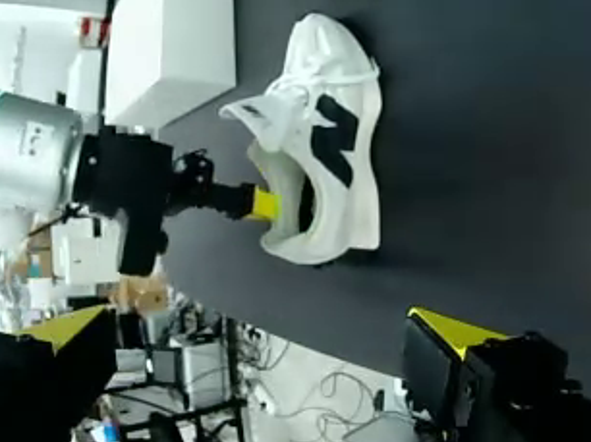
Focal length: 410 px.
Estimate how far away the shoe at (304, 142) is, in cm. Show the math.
Actual size ≈ 14.1 cm
Endpoints: (251, 159), (375, 121)
Size in the image = √((375 - 251)² + (159 - 121)²) = 130 px
Depth = focal length × actual size / size in the image = 410 × 14.1 / 130 = 44.5 cm
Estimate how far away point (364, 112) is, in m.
0.43
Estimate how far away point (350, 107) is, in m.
0.43
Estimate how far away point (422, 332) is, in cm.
9.4
